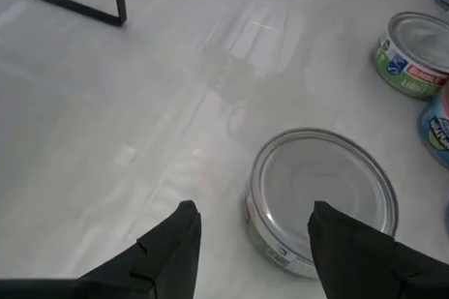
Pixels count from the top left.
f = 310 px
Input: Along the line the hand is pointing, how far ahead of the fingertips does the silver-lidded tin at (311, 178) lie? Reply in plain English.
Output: Around 72 mm to go.
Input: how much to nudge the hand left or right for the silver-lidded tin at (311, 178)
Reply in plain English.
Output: Close to 40 mm to the right.
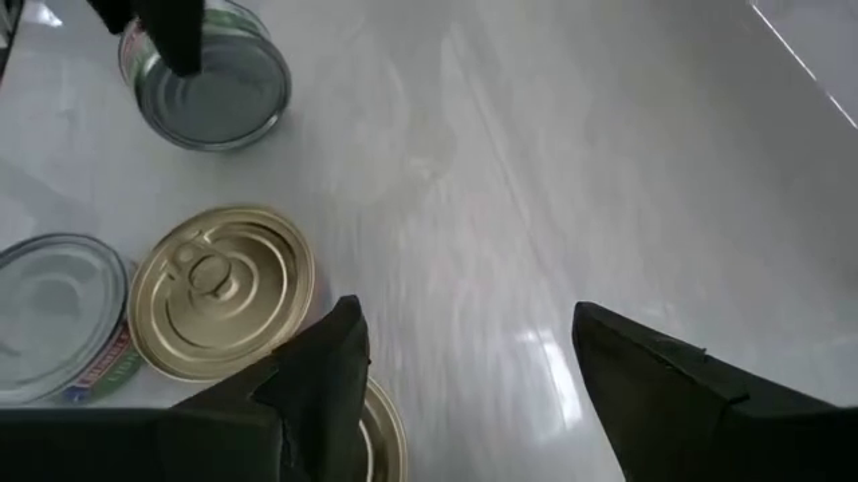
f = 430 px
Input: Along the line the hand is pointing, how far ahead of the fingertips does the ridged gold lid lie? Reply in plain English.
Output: Around 83 mm to go.
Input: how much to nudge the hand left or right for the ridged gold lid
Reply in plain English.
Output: Close to 110 mm to the left.
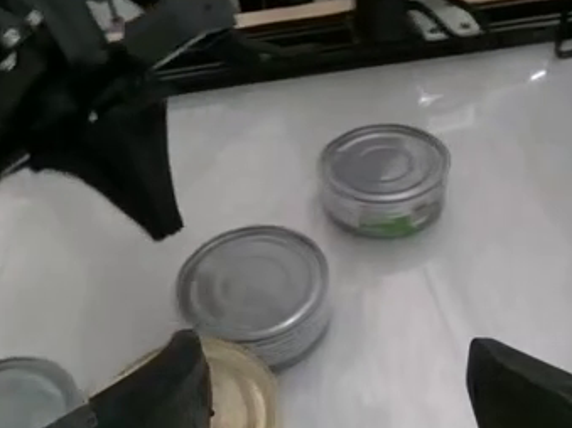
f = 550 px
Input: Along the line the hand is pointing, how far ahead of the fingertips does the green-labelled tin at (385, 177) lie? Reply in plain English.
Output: Around 259 mm to go.
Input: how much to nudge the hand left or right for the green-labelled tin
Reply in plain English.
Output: Close to 49 mm to the right.
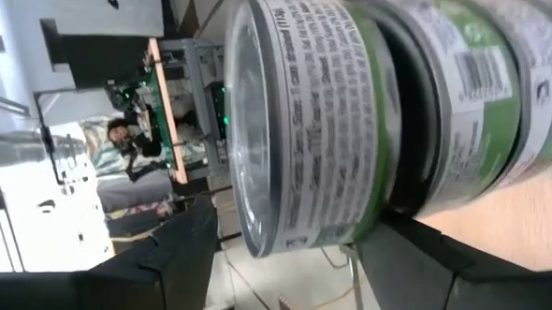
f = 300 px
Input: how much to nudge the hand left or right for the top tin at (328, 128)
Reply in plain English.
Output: Close to 7 mm to the right.
